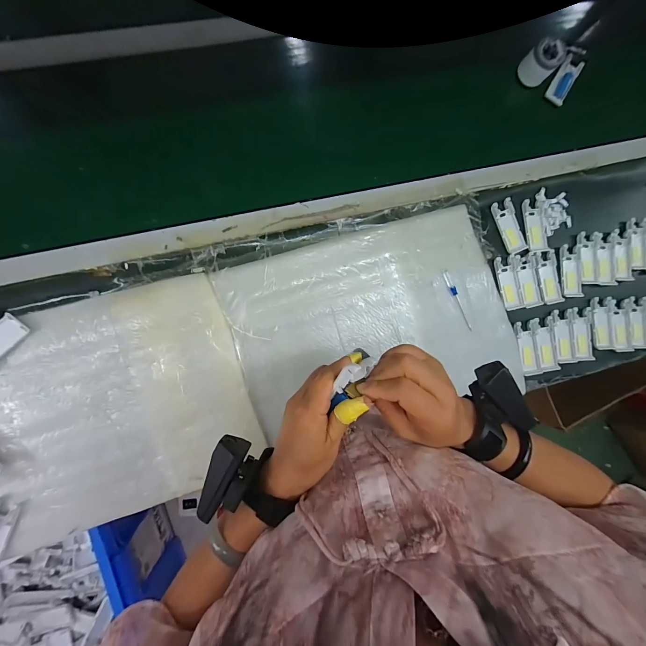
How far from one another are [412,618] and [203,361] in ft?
1.362

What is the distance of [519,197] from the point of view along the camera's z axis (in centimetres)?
55.8

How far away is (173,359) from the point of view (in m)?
0.471

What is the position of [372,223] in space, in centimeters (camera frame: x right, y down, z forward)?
(9.1, -18.3, 52.4)

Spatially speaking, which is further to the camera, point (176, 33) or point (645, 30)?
point (645, 30)

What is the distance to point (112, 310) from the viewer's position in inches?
18.33

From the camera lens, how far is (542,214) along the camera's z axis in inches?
22.32

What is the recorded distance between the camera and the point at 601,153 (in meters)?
0.590

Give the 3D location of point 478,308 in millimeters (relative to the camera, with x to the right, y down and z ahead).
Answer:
(293, -27, 539)

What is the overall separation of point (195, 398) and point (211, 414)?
0.037 metres

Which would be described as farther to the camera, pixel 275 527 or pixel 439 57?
pixel 439 57

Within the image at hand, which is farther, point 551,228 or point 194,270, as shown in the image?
point 551,228

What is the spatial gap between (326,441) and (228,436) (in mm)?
97

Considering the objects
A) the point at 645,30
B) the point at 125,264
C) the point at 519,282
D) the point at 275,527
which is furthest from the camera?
the point at 645,30

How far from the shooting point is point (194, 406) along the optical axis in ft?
1.546

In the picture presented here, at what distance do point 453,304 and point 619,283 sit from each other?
355mm

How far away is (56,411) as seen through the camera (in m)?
0.451

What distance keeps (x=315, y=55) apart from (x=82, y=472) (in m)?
0.807

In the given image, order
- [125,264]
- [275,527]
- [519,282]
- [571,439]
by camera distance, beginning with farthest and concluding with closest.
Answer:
[571,439], [519,282], [125,264], [275,527]

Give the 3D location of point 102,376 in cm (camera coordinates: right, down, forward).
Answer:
(-35.6, 8.7, 46.1)

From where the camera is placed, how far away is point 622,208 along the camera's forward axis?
587 millimetres

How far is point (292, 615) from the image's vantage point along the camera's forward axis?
17.8 cm

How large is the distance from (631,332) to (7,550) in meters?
1.155
